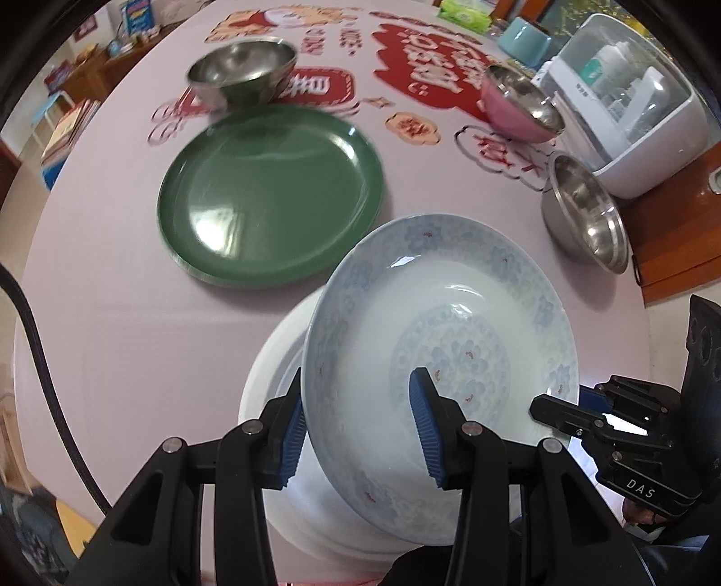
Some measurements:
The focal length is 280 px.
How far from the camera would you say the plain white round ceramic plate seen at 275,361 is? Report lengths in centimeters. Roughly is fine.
15 cm
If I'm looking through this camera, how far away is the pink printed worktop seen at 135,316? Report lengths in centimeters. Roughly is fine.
16 cm
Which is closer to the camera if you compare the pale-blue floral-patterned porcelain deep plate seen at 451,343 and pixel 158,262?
the pale-blue floral-patterned porcelain deep plate seen at 451,343
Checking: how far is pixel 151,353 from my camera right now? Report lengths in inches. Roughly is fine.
6 in
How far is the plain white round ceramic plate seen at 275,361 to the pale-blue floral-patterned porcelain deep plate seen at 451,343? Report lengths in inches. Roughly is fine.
4 in
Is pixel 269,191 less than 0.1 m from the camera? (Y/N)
N
